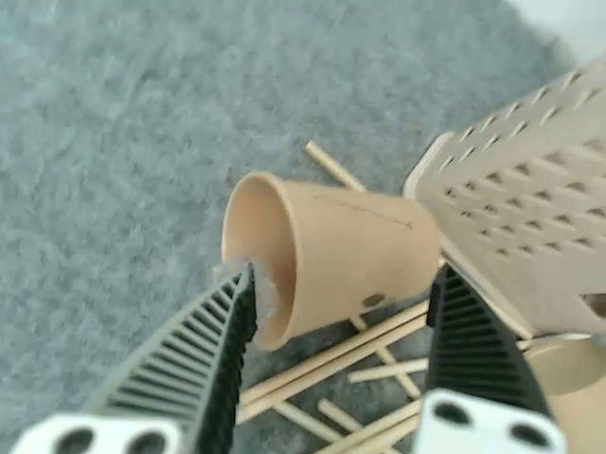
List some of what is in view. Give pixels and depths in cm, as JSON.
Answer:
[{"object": "paper cup", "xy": [331, 255], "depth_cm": 15.4}]

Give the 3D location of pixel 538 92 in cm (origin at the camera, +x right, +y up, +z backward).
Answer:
(12.0, 6.9, -21.8)

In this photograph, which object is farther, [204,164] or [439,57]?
[439,57]

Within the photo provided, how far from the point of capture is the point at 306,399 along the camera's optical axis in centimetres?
21.0

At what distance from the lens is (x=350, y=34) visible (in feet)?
0.87

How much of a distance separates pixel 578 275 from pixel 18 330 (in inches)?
10.37

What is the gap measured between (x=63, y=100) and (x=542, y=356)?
0.975 feet

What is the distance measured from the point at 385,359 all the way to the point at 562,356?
112 mm

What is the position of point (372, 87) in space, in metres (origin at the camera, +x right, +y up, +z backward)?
(0.044, 0.087, -0.264)

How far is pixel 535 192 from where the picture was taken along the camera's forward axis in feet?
0.65

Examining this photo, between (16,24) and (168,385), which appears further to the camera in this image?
(16,24)

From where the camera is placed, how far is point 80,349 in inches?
6.96

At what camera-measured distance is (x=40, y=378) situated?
6.69 inches

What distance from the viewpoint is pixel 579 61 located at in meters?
0.34

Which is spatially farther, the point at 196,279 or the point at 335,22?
the point at 335,22

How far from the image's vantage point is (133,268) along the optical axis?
0.625 feet

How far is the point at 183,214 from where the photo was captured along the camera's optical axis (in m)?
0.20

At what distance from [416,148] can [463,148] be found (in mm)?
32
